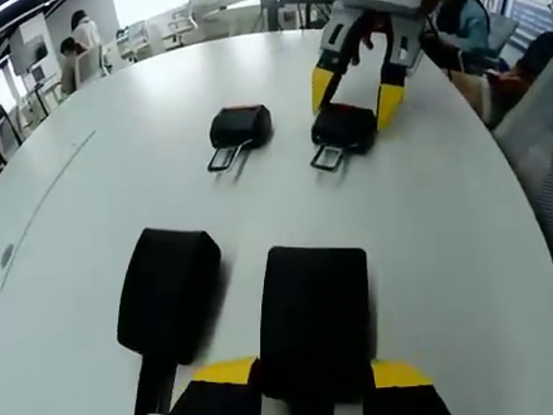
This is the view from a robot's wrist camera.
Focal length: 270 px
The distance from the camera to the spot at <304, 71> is 357 mm.
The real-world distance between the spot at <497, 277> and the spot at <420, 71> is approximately 358 mm.
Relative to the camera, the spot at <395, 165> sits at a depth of 204 mm.
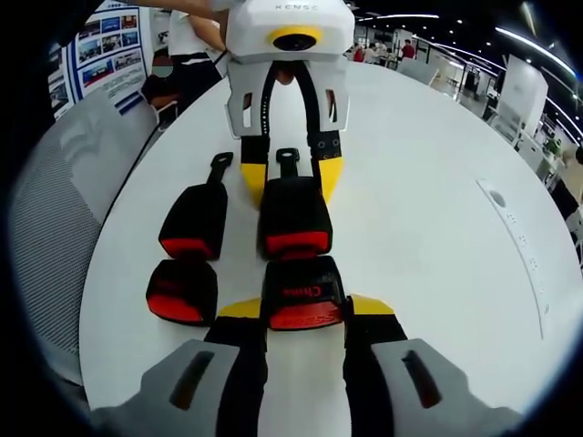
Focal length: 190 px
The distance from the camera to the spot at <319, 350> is 107 mm.
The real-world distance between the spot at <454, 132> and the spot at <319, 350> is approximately 547 mm.
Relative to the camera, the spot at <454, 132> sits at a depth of 340 mm.
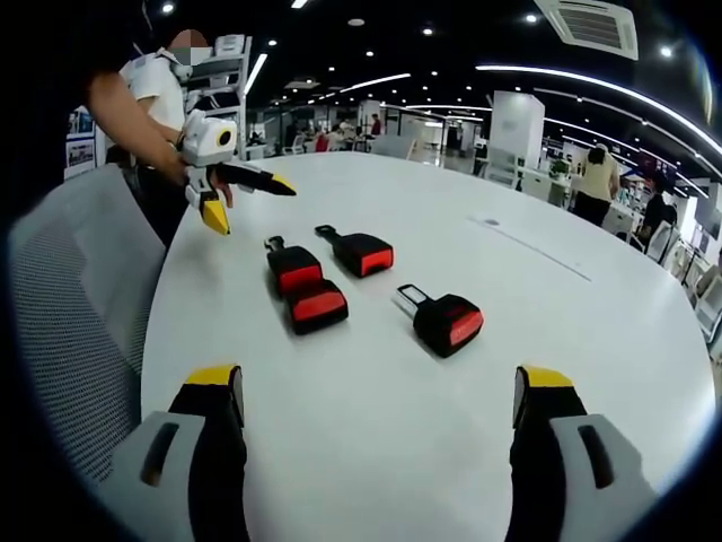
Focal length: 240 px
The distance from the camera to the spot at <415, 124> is 5527 mm.
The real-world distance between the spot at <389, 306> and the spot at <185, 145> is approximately 346 mm.
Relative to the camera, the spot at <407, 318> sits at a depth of 235 mm.
